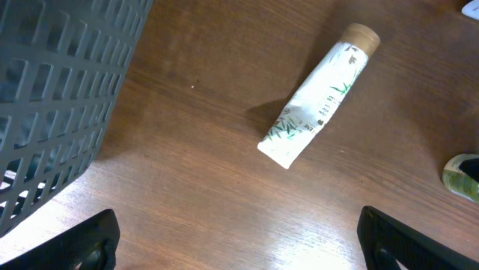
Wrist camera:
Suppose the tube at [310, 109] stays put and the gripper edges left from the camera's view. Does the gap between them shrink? no
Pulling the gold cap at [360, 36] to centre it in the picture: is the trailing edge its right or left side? right
